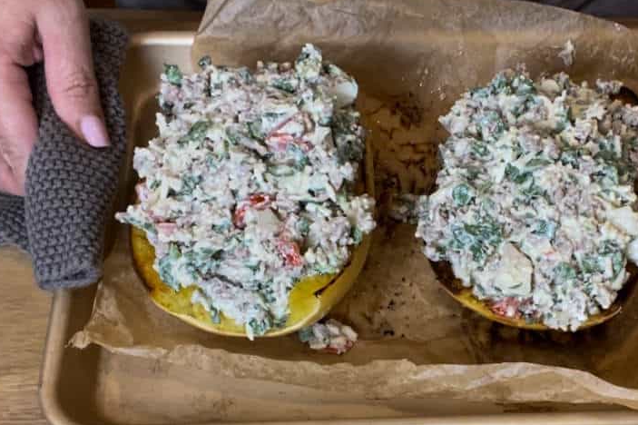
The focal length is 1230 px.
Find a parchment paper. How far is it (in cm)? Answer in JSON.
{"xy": [403, 147], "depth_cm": 86.6}
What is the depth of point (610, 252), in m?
0.737
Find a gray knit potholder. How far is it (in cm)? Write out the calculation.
Position in the image: (63, 181)
Opposite edges: (36, 281), (114, 24)
Size in the image = √((114 − 36)² + (281 − 24)²) = 269 px
True size ≈ 16.5 cm
Distance from the camera = focal length × true size ÷ size in the image = 1230 × 16.5 ÷ 269 = 75.4 cm
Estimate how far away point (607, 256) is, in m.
0.736
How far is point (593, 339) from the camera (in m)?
0.791
